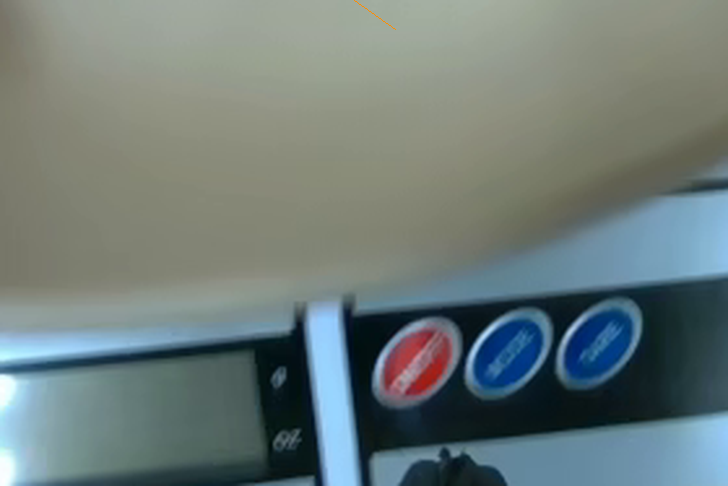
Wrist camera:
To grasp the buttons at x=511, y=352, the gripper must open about 1.1 centimetres.
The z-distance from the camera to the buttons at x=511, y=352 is 13.2 centimetres.
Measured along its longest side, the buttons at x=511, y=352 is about 1.6 centimetres.
